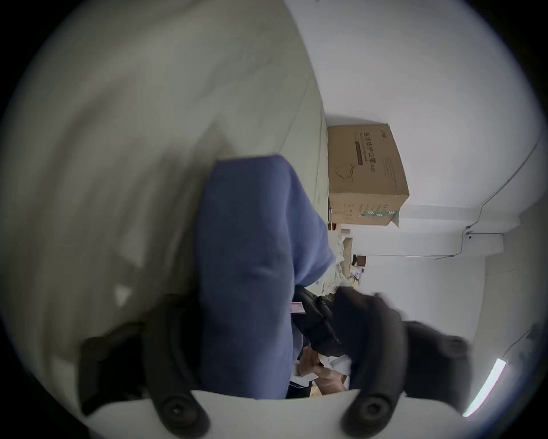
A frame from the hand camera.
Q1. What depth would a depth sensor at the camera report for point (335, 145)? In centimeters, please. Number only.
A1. 96.4

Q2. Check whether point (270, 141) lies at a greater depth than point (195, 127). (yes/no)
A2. yes

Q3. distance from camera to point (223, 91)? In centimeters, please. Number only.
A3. 8.4

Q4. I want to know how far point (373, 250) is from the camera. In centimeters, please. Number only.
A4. 283.2

